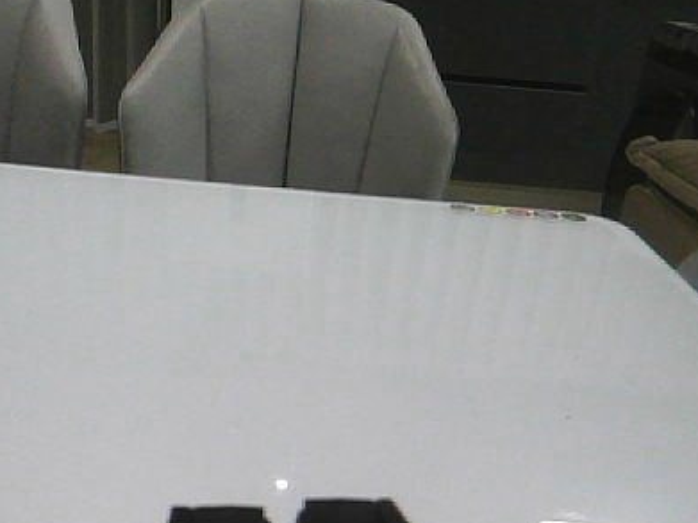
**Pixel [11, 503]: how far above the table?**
Its height is 0.0 inches.

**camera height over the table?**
It's 10.3 inches up.

